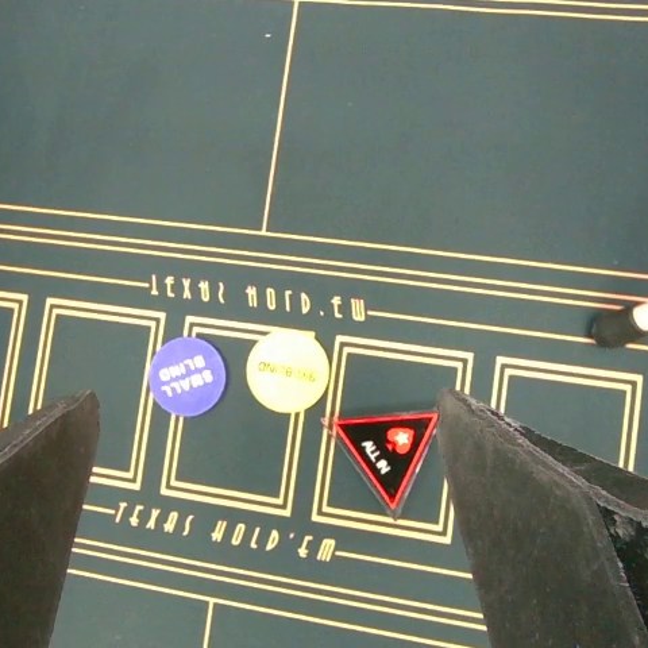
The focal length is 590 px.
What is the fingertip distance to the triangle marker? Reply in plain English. Straight-line range from the fingertips to the triangle marker: 0.199 m.
